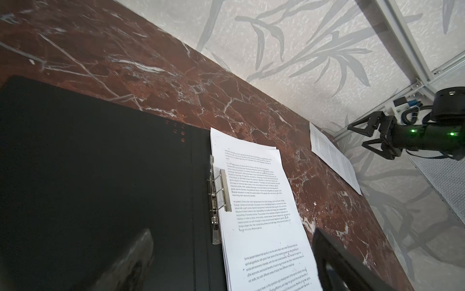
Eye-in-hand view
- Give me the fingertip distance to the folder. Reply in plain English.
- The separation between the fingertips and the folder measures 0.20 metres.
